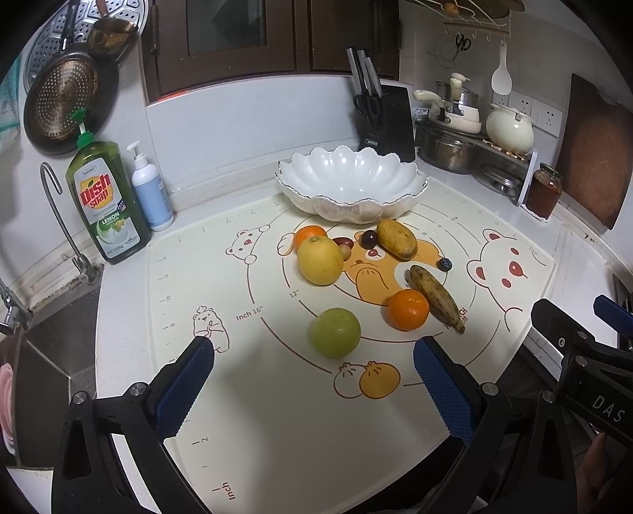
Wedging a spacer between the knife block @ <386, 118> and the pump bottle @ <151, 189>, should it be placed just right or left of the knife block @ <386, 118> in the image?
A. left
B. right
A. left
Which direction should a lid resting on the pump bottle @ <151, 189> be shifted in the image to cover the blueberry instead, left or right?
A. left
B. right
B. right
Suppose scene points in front of the lens get negative z values. Which object's z is the maximum of the two, the knife block @ <386, 118> or the lemon?
A. the knife block
B. the lemon
B. the lemon
Is there more horizontal room between the brown-spotted banana and the right edge of the photo than between it and the left edge?
A. no
B. yes
A. no
A caption banner slides in from one edge of the photo. From which edge, bottom or top, must it come to cover the knife block @ <386, 118> before the mango?
A. bottom
B. top
B. top
If the green apple and the blueberry traded places, would the green apple end up to the left or right of the blueberry?
A. left
B. right
B. right
